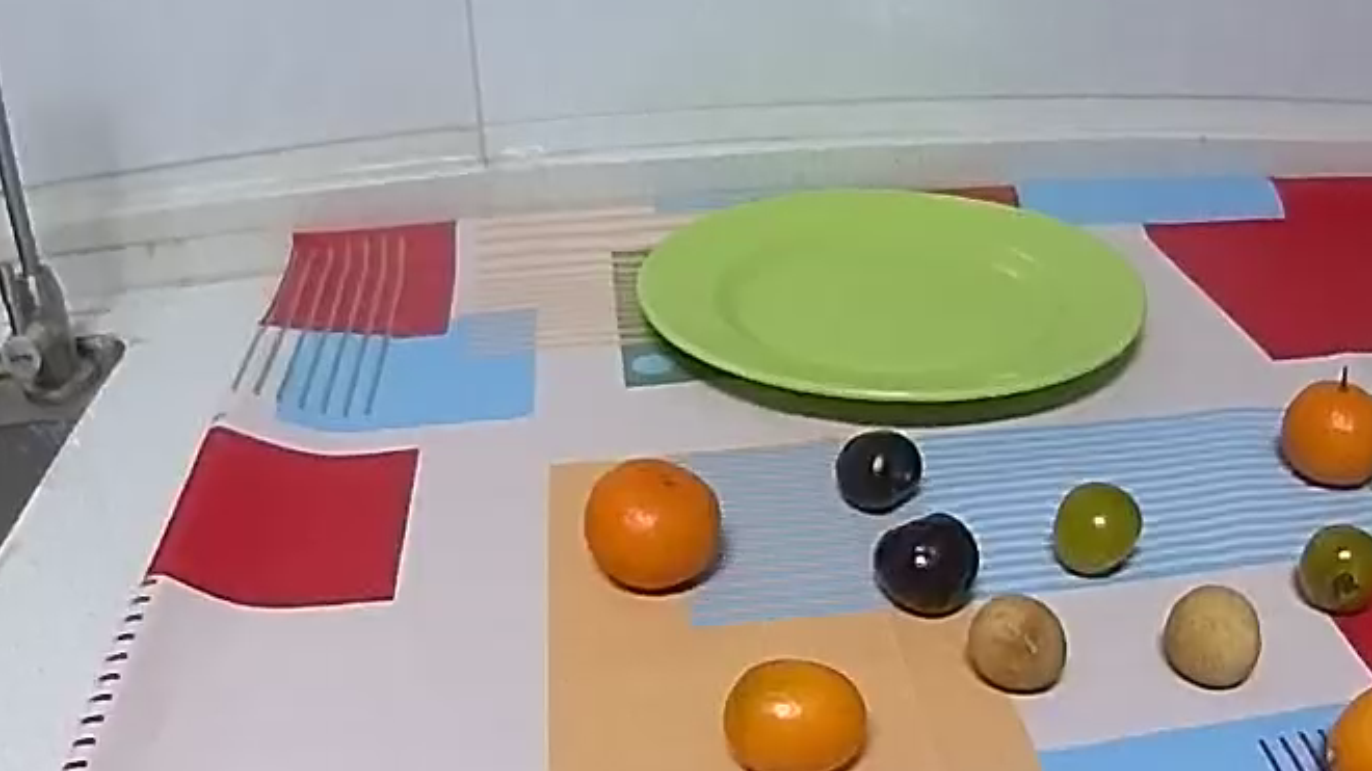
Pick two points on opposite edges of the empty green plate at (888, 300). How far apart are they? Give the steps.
Real span: about 21.7 cm
Edges: (639, 305), (1148, 305)
Span in pixels = 1148 - 639 = 509 px
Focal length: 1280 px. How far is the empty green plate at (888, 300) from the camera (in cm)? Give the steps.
Distance from the camera = focal length * real span / span in pixels = 1280 * 21.7 / 509 = 54.6 cm
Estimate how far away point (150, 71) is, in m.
0.595
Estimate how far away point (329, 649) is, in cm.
37.2
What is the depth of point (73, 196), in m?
0.617
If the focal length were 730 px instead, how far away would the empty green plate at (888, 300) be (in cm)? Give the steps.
Distance from the camera = focal length * real span / span in pixels = 730 * 21.7 / 509 = 31.1 cm
